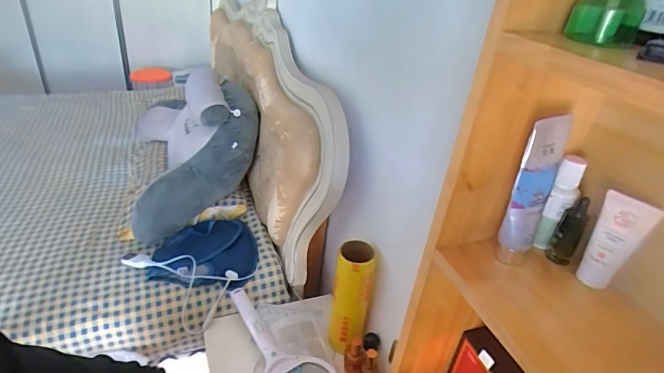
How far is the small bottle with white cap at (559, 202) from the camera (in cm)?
43.7
